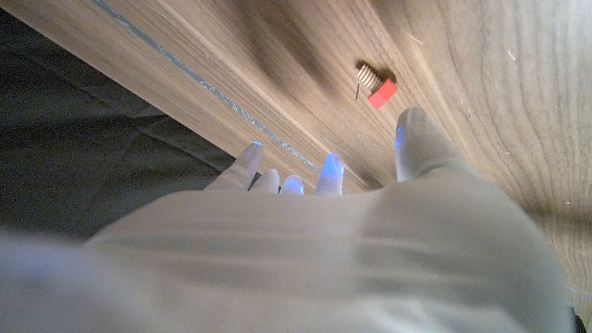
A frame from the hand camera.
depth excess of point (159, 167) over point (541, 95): 13 inches.
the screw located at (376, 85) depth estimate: 7 inches.
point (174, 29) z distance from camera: 9 inches.
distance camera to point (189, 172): 20 inches.
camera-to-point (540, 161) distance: 8 inches.
